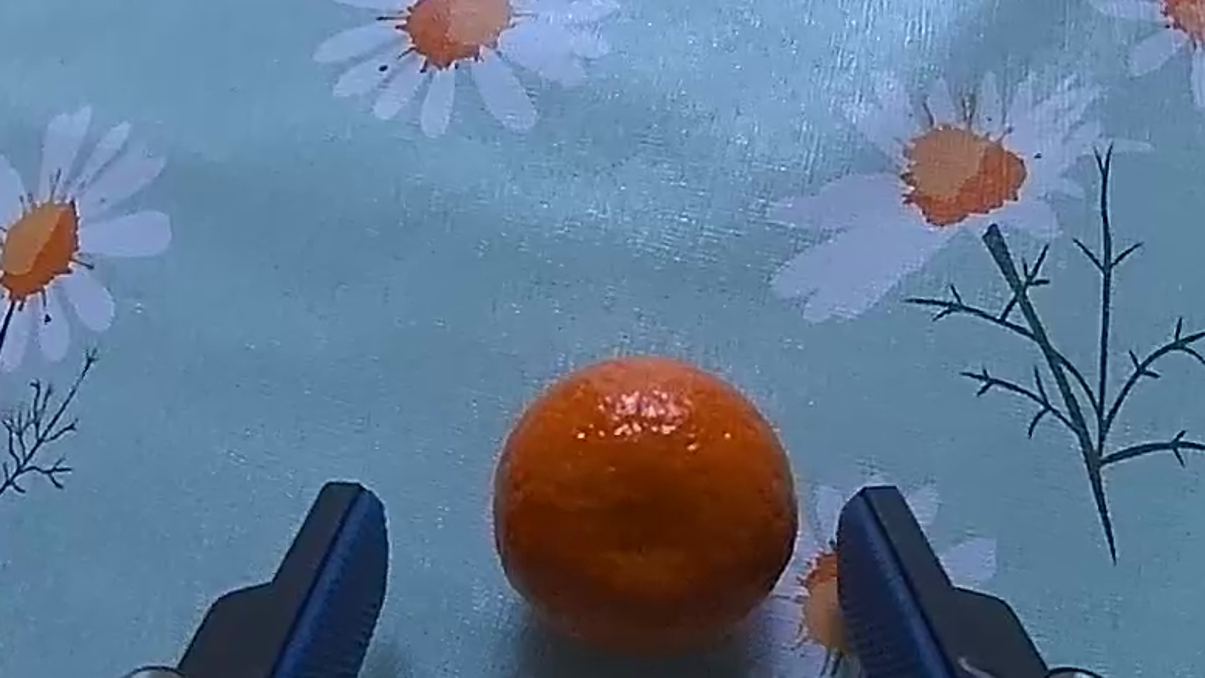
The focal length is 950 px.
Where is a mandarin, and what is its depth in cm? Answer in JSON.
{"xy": [641, 499], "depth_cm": 10.3}
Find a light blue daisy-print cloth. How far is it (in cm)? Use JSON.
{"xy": [245, 129], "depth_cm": 17.4}
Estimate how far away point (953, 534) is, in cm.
12.6
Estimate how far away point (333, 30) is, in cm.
18.3
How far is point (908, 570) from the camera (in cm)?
9.5
